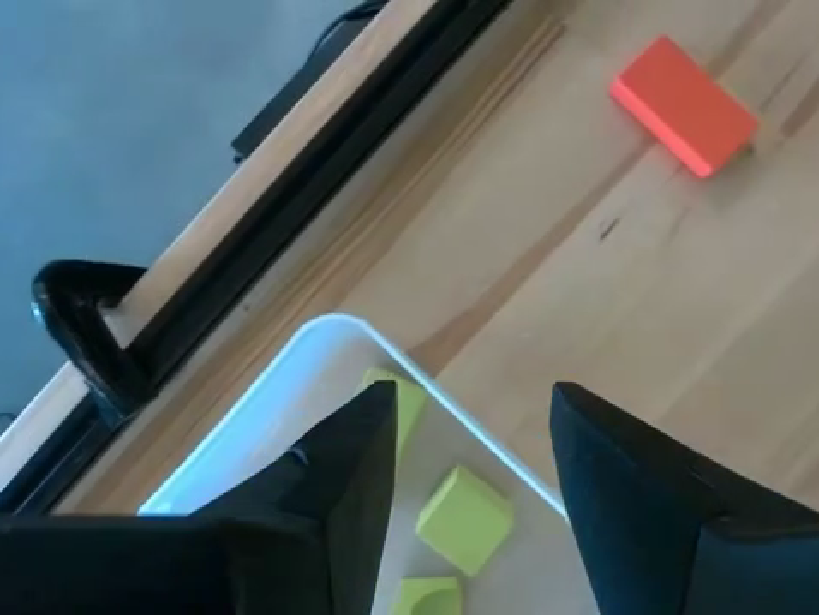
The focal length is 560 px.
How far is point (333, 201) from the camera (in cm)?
27.0
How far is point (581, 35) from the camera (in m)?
0.262
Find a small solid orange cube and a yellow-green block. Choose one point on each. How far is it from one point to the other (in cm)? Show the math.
Small solid orange cube: pixel (665, 91), depth: about 24.4 cm
Yellow-green block: pixel (465, 521), depth: about 23.2 cm
Gap across the image: about 20.6 cm
Depth gap = 24.4 - 23.2 = 1.2 cm
Straight-line distance = sqrt(gap across the image^2 + depth gap^2) = sqrt(20.6^2 + 1.2^2) = 20.6 cm
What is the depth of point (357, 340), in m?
0.267
